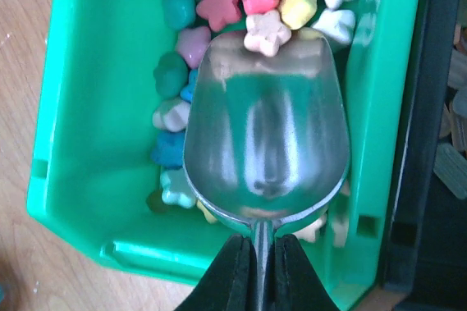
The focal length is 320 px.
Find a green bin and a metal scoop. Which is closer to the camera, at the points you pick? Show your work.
Green bin: at (93, 174), depth ≈ 13.5 cm
Metal scoop: at (266, 152), depth ≈ 11.4 cm
Depths: 11.4 < 13.5
Answer: metal scoop
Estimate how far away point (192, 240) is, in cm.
15.1
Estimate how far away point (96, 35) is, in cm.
12.4
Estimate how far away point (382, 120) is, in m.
0.093
